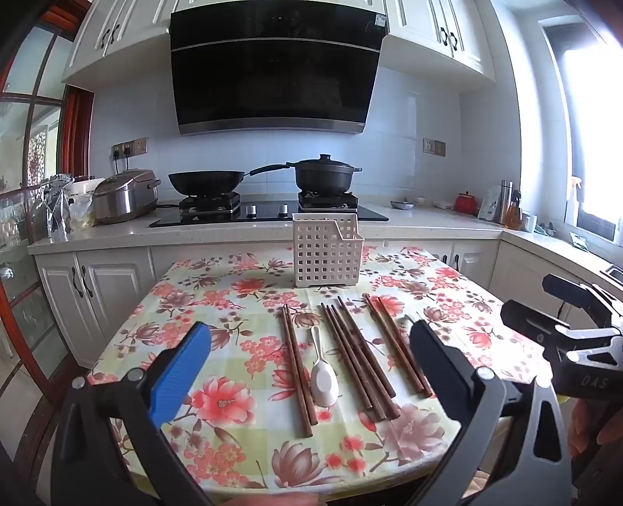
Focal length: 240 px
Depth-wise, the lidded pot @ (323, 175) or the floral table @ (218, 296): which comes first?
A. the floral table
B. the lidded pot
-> A
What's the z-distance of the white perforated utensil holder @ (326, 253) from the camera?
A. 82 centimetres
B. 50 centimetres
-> B
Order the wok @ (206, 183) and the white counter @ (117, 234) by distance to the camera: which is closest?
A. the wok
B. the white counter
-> B
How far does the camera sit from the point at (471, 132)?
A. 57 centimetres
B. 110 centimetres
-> B
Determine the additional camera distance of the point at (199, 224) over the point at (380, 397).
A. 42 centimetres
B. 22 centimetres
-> A
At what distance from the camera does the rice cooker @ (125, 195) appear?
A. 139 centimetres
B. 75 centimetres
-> B
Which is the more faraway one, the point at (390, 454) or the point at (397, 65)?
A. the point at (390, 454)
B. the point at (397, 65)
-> B
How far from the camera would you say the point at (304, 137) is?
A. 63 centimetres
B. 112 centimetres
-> B
